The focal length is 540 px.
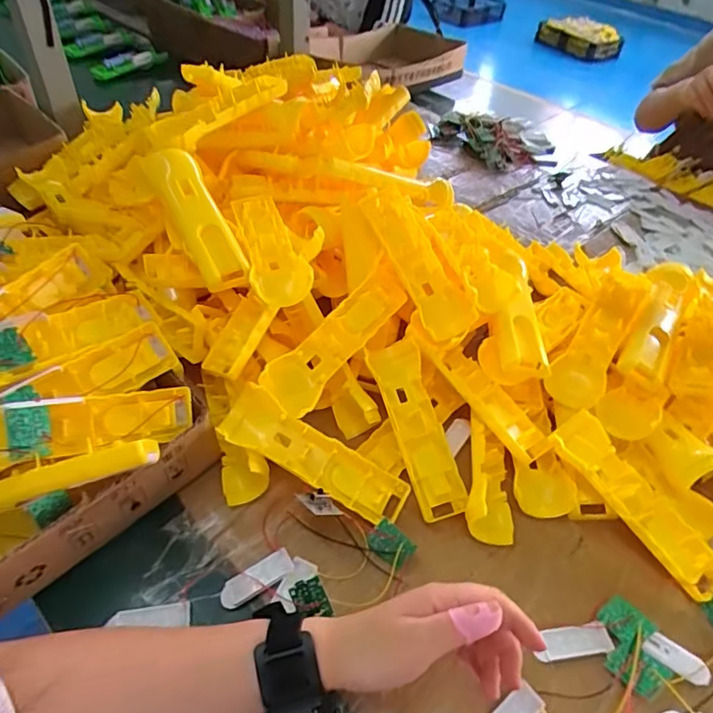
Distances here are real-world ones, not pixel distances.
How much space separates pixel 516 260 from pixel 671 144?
76.7 centimetres

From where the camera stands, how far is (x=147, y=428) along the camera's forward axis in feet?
1.345

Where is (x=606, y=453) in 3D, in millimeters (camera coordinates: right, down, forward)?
(215, 84, 464)

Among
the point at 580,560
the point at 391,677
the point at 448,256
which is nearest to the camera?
the point at 391,677

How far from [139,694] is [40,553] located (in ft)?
0.377

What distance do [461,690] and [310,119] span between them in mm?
553

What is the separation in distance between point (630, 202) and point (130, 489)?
839 mm

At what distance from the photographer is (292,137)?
0.602 metres

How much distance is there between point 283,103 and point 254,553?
1.513ft

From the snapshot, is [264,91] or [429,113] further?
[429,113]

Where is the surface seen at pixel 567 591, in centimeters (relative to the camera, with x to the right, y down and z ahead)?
(16.6, 18.5, 42.5)

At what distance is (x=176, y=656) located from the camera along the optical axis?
339mm

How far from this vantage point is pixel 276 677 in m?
0.317

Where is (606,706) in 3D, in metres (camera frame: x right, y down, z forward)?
(0.169, 0.236, 0.365)

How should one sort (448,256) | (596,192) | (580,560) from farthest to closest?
(596,192), (448,256), (580,560)

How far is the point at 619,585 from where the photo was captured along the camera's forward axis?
0.426 m

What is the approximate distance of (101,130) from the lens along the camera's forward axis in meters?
0.736

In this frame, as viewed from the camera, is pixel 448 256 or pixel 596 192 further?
pixel 596 192

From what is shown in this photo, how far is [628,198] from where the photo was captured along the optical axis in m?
0.876

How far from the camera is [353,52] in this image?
4.059 feet

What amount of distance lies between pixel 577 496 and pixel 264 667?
0.288m

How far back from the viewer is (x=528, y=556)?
44.7 cm

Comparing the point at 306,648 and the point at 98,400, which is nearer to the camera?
the point at 306,648
